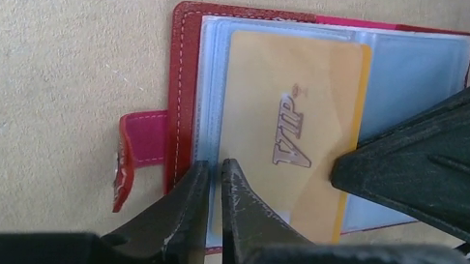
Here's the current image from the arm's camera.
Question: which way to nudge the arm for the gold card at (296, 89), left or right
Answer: right

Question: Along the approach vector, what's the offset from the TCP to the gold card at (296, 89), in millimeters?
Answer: 26 mm

